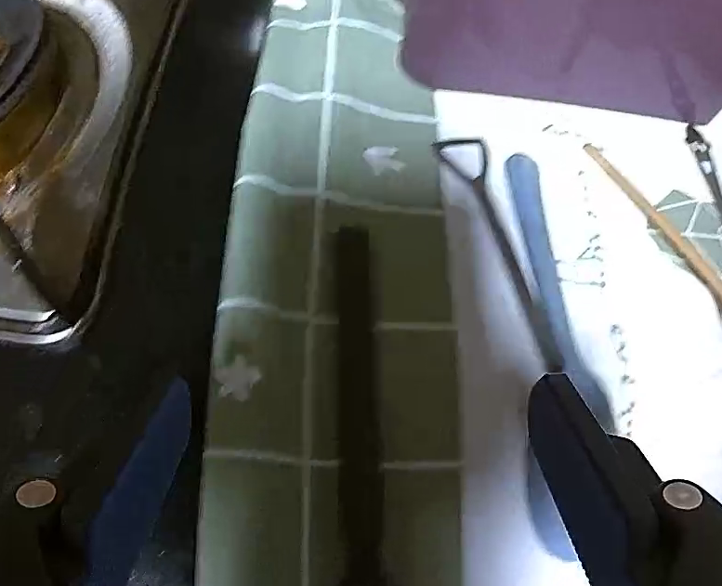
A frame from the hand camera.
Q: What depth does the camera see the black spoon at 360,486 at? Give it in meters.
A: 0.169 meters
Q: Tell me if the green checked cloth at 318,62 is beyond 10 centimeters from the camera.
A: yes
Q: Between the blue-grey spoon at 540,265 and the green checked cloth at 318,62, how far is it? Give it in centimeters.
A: 12.6 centimeters
